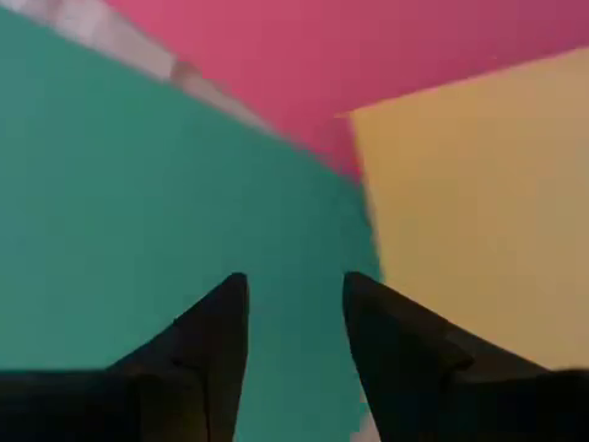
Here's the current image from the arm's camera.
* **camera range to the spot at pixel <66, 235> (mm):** 165
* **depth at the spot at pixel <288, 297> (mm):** 142
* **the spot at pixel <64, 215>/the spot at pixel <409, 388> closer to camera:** spot at pixel <409, 388>
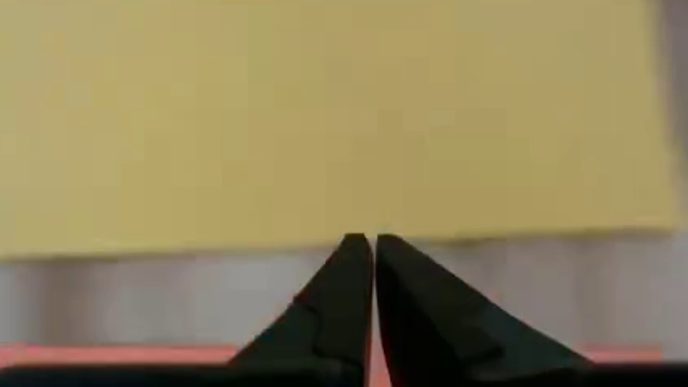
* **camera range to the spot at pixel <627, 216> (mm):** 217
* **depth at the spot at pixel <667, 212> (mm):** 217
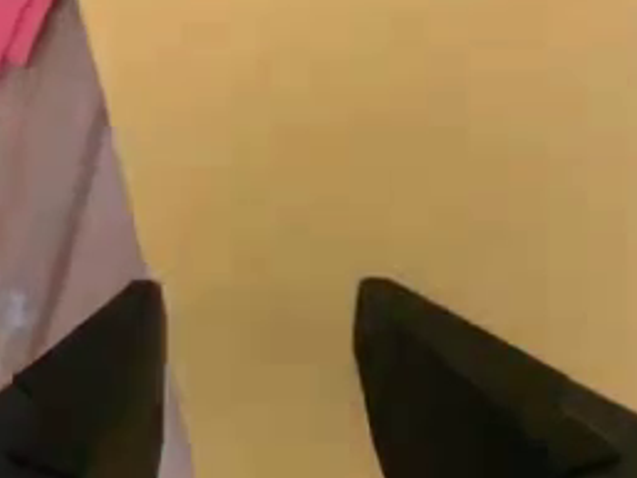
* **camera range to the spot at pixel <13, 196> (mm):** 121
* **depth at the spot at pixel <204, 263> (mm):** 121
